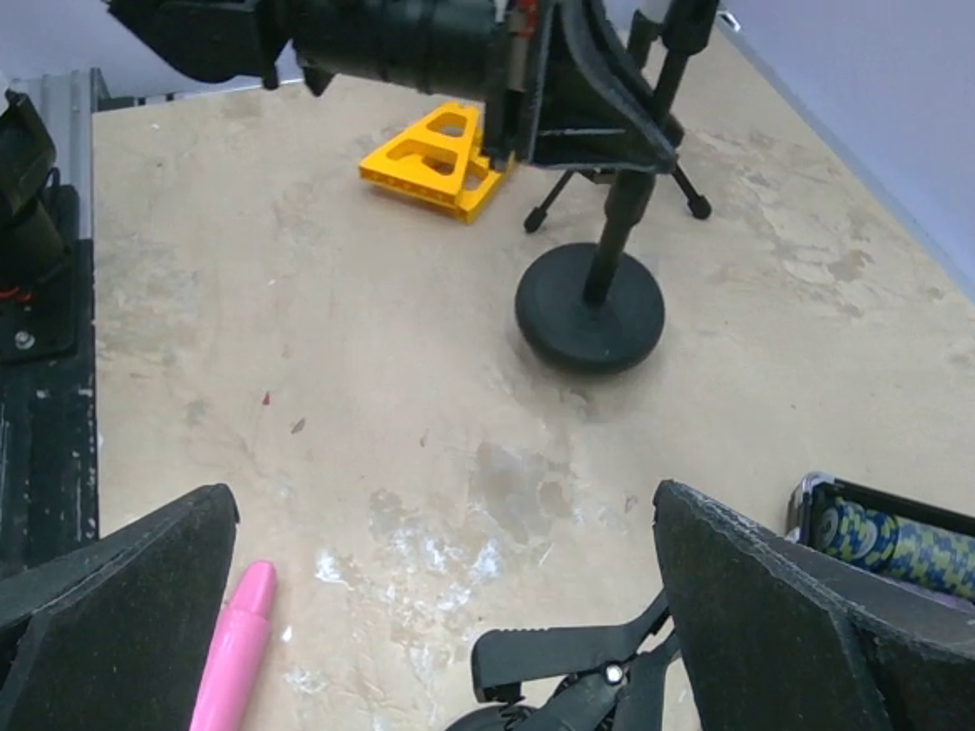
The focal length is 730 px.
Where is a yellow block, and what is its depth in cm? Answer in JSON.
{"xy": [427, 166], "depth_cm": 66.6}
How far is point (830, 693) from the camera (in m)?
0.086
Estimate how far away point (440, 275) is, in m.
0.611
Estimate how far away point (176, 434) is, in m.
0.520
